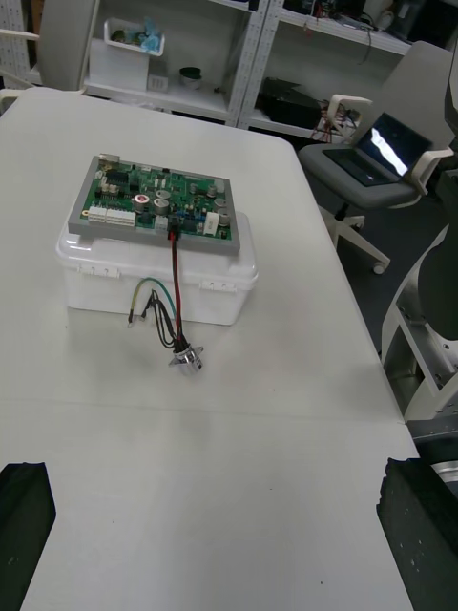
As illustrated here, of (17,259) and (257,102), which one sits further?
(257,102)

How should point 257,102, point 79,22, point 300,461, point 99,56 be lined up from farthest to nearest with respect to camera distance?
point 257,102 → point 99,56 → point 79,22 → point 300,461

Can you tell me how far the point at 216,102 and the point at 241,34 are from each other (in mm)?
442

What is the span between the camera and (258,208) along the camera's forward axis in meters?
0.809

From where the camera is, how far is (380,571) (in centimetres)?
37.7

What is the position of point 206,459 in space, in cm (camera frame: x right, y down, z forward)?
(-2.1, 17.2, 41.3)

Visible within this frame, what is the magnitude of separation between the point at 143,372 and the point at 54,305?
0.524ft

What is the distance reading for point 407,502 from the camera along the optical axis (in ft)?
0.297

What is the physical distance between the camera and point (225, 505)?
0.386 metres

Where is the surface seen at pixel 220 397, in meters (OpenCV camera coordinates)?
(-0.006, 0.118, 0.471)

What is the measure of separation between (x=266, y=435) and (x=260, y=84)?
2.639m

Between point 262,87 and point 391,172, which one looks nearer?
point 391,172

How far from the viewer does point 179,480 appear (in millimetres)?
392

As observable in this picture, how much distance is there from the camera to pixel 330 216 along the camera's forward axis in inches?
75.58

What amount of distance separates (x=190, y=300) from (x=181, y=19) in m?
2.645

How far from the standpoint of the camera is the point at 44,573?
315 mm

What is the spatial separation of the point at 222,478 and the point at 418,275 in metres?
0.341

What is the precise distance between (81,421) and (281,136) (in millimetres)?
2847

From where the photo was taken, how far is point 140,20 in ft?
7.762

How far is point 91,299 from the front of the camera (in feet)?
1.605

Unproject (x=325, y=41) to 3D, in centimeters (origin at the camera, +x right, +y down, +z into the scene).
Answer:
(67.0, -176.4, 248.3)

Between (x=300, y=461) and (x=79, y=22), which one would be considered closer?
(x=300, y=461)

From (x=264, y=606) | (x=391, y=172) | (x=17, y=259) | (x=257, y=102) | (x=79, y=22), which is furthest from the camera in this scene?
(x=257, y=102)
